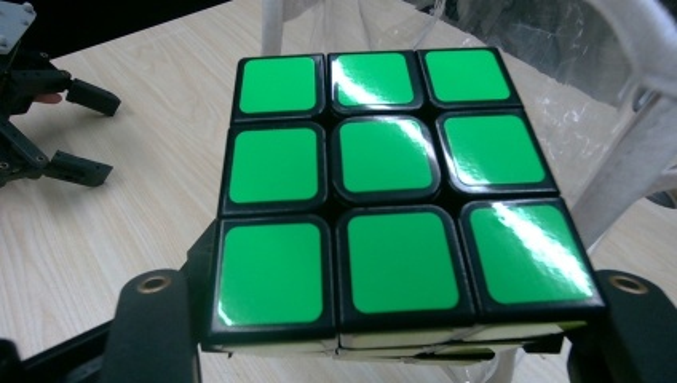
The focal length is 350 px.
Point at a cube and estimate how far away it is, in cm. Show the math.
Position in the image: (384, 158)
Edge pixels: (333, 163), (434, 155)
Size in the image = √((434 − 333)² + (163 − 155)²) = 101 px
Real size ≈ 2.1 cm
Depth = focal length × real size / size in the image = 350 × 2.1 / 101 = 7.3 cm
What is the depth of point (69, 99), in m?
0.326
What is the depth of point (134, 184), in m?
0.301
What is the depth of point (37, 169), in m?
0.254
